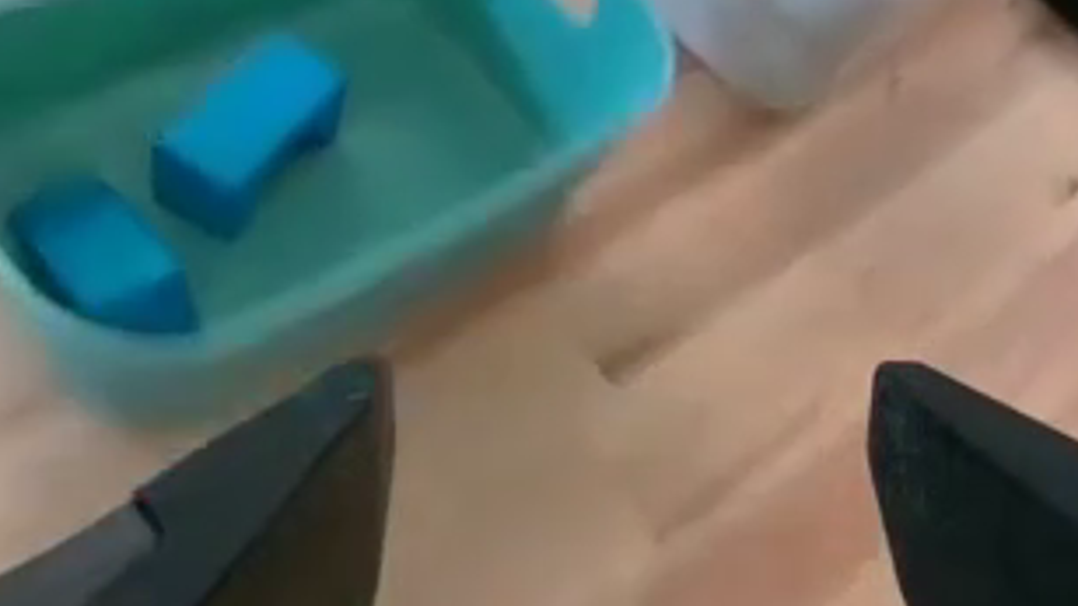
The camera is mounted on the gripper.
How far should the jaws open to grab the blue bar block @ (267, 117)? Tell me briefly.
34 millimetres, roughly.
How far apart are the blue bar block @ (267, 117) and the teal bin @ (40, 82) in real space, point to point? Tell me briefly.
approx 73 millimetres
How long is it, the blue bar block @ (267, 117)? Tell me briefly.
Around 68 millimetres long.
